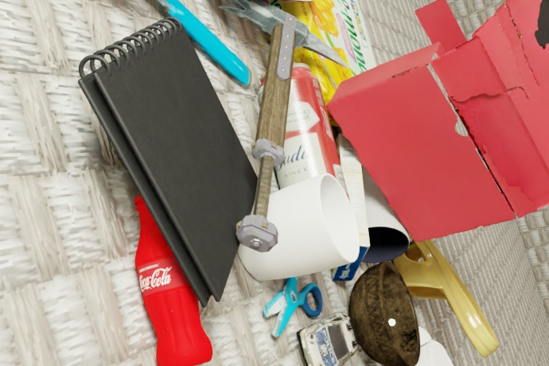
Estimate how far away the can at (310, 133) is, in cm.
75.5
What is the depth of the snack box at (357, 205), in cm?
82.2
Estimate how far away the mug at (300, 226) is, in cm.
66.0
